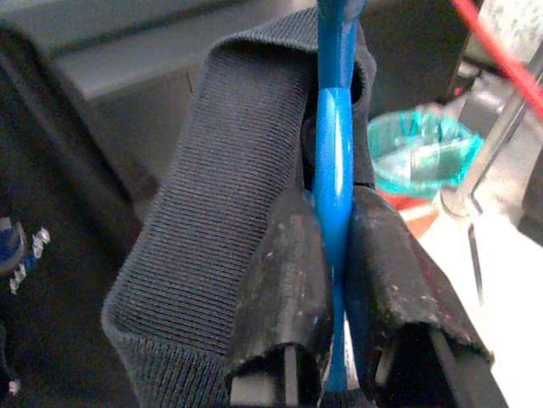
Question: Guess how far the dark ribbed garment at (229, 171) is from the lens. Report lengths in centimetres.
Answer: Approximately 10.8 centimeters

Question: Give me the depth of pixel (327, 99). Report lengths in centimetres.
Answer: Approximately 9.3 centimeters

